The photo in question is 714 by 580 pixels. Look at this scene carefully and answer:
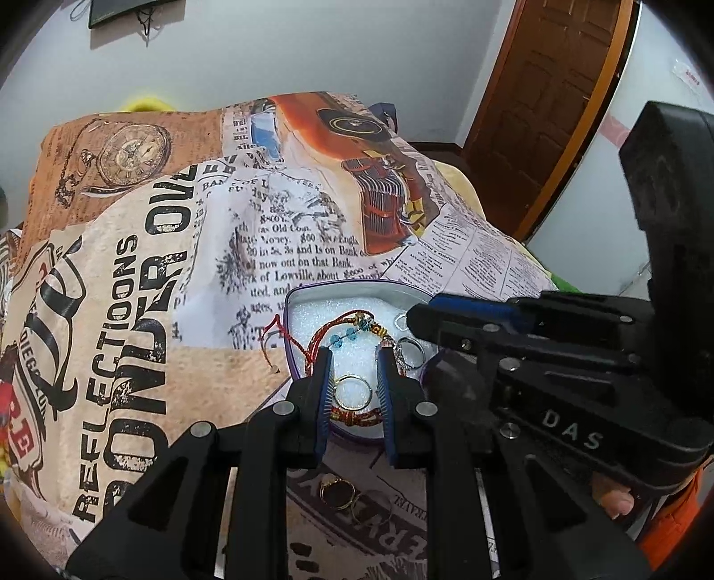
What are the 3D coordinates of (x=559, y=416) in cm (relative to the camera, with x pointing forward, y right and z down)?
(5.1, 5.2, 3.3)

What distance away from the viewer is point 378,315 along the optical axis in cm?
16.7

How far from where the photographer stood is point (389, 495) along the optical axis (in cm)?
11.5

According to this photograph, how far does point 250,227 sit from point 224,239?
0.094 feet

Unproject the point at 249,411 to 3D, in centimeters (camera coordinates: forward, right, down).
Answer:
(13.6, -6.2, 7.1)

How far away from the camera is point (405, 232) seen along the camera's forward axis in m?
0.265

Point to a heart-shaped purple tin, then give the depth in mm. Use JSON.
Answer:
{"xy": [297, 297], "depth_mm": 159}

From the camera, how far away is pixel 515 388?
0.220 feet

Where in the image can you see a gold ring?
(352, 391)

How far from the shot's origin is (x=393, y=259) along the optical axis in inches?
8.87

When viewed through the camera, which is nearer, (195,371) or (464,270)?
(195,371)

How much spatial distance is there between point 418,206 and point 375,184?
5.7cm

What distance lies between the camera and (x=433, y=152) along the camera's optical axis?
5.990 ft

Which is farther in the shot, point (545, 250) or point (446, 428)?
point (545, 250)

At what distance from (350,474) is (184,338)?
0.122 metres

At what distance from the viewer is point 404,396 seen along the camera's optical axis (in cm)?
8.6

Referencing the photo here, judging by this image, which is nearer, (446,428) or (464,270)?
(446,428)

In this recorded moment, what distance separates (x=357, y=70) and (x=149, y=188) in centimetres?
137.5

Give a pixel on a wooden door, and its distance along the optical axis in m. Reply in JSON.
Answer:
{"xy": [548, 90], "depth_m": 1.035}

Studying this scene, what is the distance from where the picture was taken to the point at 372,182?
0.955ft
